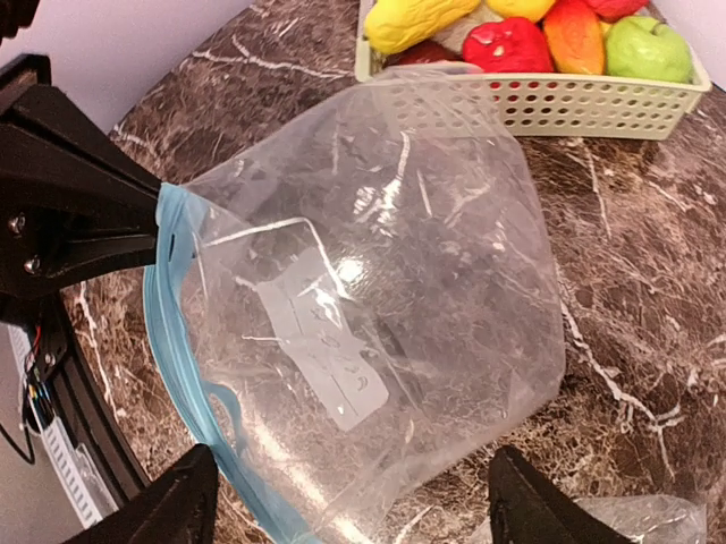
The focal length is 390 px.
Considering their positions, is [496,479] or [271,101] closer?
[496,479]

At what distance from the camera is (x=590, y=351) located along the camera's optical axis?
0.787ft

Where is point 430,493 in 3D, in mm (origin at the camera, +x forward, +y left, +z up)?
(236, -54, -153)

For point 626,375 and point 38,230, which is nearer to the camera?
point 38,230

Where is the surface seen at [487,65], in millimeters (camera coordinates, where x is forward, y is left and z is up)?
(252, -101, 156)

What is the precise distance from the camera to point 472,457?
238 millimetres

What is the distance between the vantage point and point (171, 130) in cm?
43.0

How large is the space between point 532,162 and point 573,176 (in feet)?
0.123

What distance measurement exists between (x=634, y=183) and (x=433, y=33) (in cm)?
21.2

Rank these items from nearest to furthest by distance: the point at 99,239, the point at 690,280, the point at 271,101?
1. the point at 99,239
2. the point at 690,280
3. the point at 271,101

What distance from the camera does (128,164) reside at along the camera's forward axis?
0.107 metres

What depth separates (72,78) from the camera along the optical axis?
41.5 cm

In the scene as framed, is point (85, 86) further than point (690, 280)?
Yes

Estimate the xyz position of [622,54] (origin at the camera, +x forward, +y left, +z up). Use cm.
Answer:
(21.8, -20.9, 16.9)

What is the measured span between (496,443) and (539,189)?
20.0 cm

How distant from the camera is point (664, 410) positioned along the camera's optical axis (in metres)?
0.209

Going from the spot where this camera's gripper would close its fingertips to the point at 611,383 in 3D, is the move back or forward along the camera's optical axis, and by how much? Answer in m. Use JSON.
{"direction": "forward", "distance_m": 0.135}

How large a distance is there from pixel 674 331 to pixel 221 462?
310mm

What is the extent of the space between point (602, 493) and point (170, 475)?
276 mm

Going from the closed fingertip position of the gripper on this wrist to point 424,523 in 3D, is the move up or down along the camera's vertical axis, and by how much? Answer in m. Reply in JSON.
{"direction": "down", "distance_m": 0.123}

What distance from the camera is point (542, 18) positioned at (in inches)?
9.96

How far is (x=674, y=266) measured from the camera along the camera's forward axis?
239 millimetres

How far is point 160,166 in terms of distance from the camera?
16.20 inches

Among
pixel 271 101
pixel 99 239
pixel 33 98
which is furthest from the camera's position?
pixel 271 101

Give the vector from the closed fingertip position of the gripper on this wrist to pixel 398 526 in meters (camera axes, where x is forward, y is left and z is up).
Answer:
(0.139, -0.032, -0.126)

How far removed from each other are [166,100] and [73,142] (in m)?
0.450

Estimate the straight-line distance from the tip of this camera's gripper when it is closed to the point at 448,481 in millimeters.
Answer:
182
